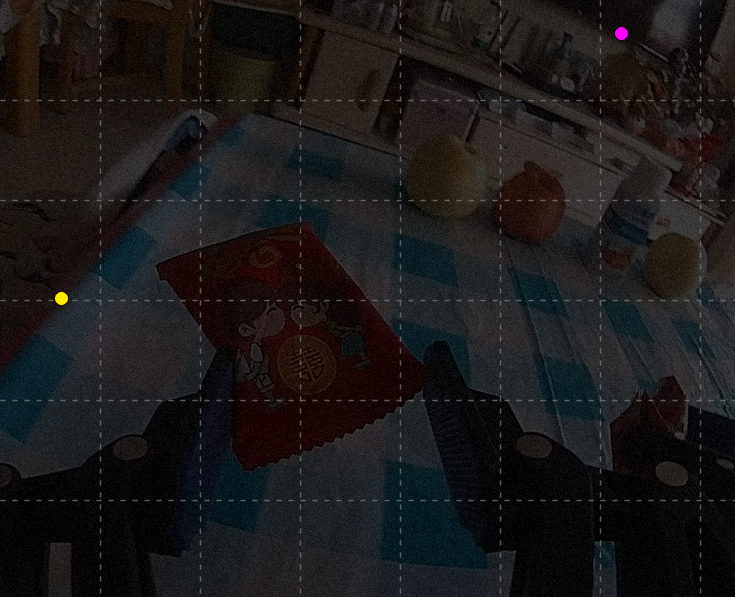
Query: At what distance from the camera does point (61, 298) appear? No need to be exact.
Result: About 23cm.
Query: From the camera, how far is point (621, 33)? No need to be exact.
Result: About 142cm.
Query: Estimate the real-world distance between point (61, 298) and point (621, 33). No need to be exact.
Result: About 192cm.
